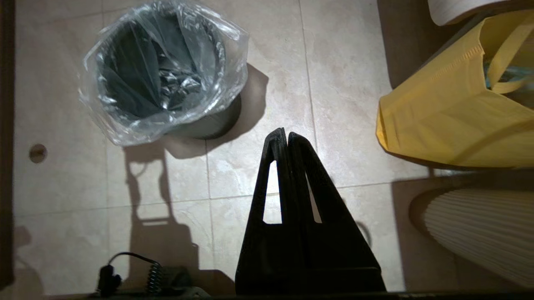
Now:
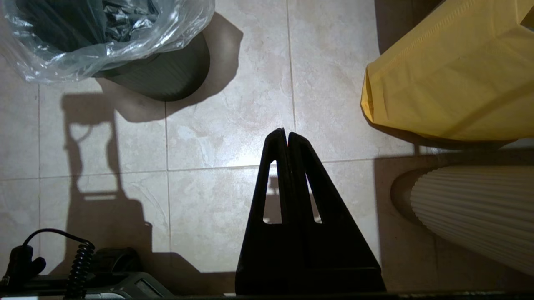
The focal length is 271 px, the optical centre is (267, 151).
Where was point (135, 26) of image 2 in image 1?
[182, 84]
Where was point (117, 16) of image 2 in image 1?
[167, 77]
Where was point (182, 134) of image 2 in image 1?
[220, 167]
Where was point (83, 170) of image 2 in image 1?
[141, 200]
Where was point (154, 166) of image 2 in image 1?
[198, 195]
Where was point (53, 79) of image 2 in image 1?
[132, 141]
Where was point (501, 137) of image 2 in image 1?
[500, 165]
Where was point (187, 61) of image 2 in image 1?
[225, 111]
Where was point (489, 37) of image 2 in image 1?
[468, 94]
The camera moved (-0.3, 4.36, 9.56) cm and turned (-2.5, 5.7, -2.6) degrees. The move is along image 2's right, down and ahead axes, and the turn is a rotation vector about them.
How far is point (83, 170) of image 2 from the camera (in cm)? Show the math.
Match in image 1: (141, 200)
Lens distortion: small
With the camera's turn undone = (141, 200) rotated by (2.5, -5.7, 2.6) degrees = (106, 184)
Disparity in x = 106 - 83 = 23 px
Pixels from centre = 106 - 267 = -161 px
Depth = (focal length * move right - pixels from centre * move ahead) / disparity = (271 * (-0.3) - (-161) * 9.56) / 23 = (-81.3 - (-1539.16)) / 23 = 1457.86 / 23 = 63.4 cm
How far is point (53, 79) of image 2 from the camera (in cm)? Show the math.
Match in image 1: (132, 141)
Lens distortion: small
With the camera's turn undone = (132, 141) rotated by (2.5, -5.7, 2.6) degrees = (97, 121)
Disparity in x = 97 - 53 = 44 px
Pixels from centre = 97 - 267 = -170 px
Depth = (focal length * move right - pixels from centre * move ahead) / disparity = (271 * (-0.3) - (-170) * 9.56) / 44 = (-81.3 - (-1625.2)) / 44 = 1543.9 / 44 = 35.1 cm
